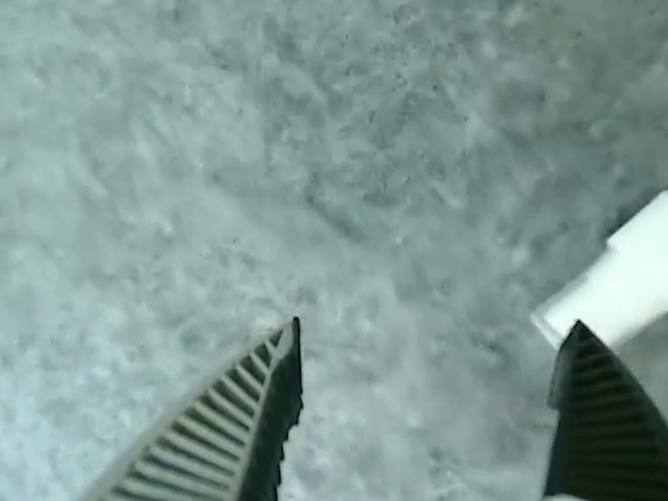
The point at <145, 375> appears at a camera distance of 16 centimeters.
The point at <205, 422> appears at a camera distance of 10 centimeters.
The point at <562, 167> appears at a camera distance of 13 centimeters.
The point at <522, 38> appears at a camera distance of 12 centimeters.
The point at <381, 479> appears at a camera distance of 16 centimeters.
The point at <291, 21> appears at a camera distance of 13 centimeters.
